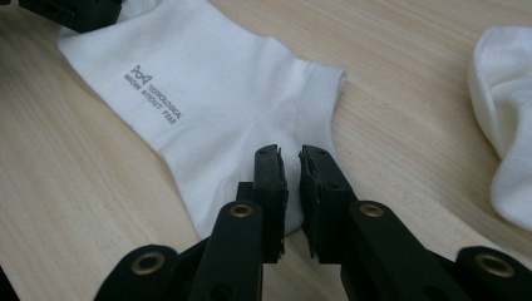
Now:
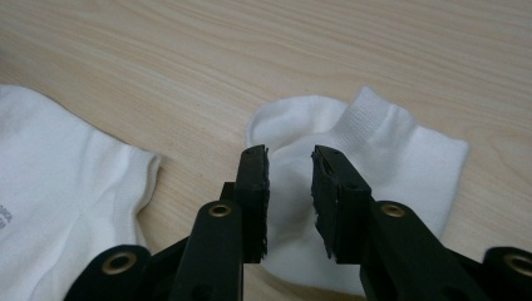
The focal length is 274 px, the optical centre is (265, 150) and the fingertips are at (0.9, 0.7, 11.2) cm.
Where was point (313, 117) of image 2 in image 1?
out of view
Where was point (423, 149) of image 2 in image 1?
out of view
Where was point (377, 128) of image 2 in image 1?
out of view
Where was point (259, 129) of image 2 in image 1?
[487, 54]
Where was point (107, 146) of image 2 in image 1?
[283, 55]
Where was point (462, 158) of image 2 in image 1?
out of view
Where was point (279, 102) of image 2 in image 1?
[506, 28]
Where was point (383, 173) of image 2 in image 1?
out of view
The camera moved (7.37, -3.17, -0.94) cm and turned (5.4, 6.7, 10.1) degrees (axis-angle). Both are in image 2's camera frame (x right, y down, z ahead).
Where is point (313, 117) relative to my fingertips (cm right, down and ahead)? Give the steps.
In image 1: out of view, so can't triangulate
Depth ≈ 14.5 cm
Right of the camera = (x - centre x) · depth / focal length = (313 - 265) · 14.5 / 274 = 2.5 cm
Down from the camera = (y - centre y) · depth / focal length = (117 - 150) · 14.5 / 274 = -1.7 cm
From the fingertips = (right, down, depth) - fingertips = (2.5, -1.7, 14.5) - (0.9, 0.7, 11.2) = (1.6, -2.4, 3.3) cm
If I closed now, would that point be between the fingertips? no
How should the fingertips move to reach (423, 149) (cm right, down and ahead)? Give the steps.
In image 1: out of view, so can't triangulate
Depth ≈ 12.2 cm
Right of the camera = (x - centre x) · depth / focal length = (423 - 265) · 12.2 / 274 = 7.0 cm
Down from the camera = (y - centre y) · depth / focal length = (149 - 150) · 12.2 / 274 = 0.0 cm
From the fingertips = (right, down, depth) - fingertips = (7.0, 0.0, 12.2) - (0.9, 0.7, 11.2) = (6.1, -0.7, 1.0) cm
If I closed now, would that point be between the fingertips? no
